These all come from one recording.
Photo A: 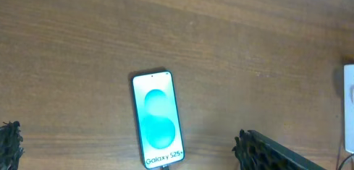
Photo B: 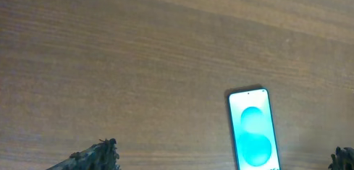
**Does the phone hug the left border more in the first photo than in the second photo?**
yes

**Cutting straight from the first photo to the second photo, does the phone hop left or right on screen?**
right

